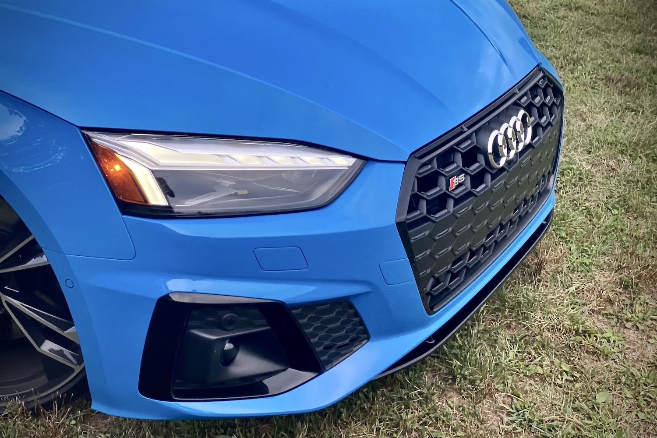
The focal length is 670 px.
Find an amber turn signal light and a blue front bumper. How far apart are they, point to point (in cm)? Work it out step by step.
Amber turn signal light: pixel (118, 175), depth ≈ 142.3 cm
Blue front bumper: pixel (240, 272), depth ≈ 145.8 cm
Offset in the image plane ≈ 33.0 cm
Depth offset = 145.8 − 142.3 = 3.5 cm
Distance = √(offset in the image plane² + depth offset²) = √(33.0² + 3.5²) = 33.2 cm
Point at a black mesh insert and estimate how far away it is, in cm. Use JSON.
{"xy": [480, 194], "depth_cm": 171.0}
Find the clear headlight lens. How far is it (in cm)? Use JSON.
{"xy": [218, 174], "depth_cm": 146.5}
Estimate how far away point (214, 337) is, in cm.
149.0
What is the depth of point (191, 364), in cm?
151.6
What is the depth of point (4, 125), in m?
1.448
